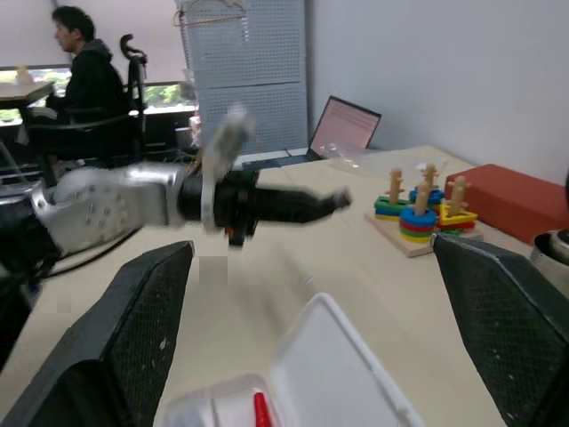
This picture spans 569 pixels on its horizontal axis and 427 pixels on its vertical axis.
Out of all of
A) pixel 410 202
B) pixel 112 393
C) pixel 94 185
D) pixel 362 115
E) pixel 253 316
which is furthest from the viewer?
pixel 362 115

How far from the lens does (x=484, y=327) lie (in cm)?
7.7

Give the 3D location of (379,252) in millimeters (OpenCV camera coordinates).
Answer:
(135, 53, 475)

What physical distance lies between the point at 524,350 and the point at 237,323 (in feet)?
1.065

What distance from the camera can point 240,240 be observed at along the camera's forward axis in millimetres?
320

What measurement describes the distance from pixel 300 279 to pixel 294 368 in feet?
0.460

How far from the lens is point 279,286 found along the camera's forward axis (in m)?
0.416

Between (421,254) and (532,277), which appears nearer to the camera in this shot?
(532,277)

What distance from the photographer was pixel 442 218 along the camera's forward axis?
494 millimetres

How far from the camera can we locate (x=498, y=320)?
0.072 meters

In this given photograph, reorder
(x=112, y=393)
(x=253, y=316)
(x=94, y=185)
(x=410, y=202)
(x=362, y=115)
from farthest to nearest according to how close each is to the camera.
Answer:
(x=362, y=115) > (x=410, y=202) > (x=253, y=316) > (x=94, y=185) > (x=112, y=393)

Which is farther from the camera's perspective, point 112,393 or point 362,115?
point 362,115

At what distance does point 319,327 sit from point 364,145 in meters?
0.794

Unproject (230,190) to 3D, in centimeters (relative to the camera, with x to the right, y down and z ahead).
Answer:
(-4.1, -1.9, 29.9)

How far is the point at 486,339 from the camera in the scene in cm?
7.6

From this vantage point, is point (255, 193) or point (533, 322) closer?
point (533, 322)

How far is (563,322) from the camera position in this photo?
2.36 inches

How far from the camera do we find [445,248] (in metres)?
0.095

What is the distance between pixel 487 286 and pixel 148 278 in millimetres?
73

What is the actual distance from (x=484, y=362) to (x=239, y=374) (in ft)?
0.887

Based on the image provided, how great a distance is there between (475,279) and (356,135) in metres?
0.994

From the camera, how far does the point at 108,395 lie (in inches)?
2.37

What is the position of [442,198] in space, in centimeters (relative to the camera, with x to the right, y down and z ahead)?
(25.5, -2.3, 54.6)
